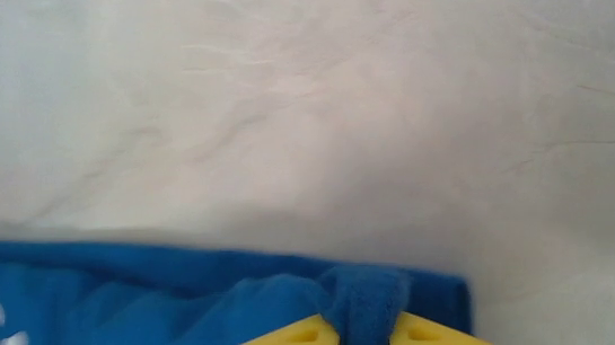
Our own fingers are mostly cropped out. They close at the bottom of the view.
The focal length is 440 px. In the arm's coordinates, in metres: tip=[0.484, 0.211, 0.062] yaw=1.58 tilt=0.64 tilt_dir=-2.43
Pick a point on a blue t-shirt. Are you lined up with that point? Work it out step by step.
Blue t-shirt: pixel (169, 313)
Going straight down, the gripper lands at: (422, 289)
Gap right in the picture: about -0.102 m
Gap up in the picture: about -0.020 m
Picture right, in the arm's axes = (cos(yaw), sin(yaw)) = (cos(1.58), sin(1.58)) = (-0.009, 1.000)
Picture up, in the arm's axes = (-sin(yaw), cos(yaw)) = (-1.000, -0.009)
Move = gap right * picture right + gap up * picture up = -0.102 * (-0.009, 1.000) + (-0.020) * (-1.000, -0.009) = (0.021, -0.102) m
Goal = tip + move = (0.484, 0.211) + (0.021, -0.102) = (0.505, 0.109) m
Length of the move = sqrt(0.021^2 + (-0.102)^2) = 0.104 m
Lined up (within 0.02 m)? 0.104 >= 0.02, so no
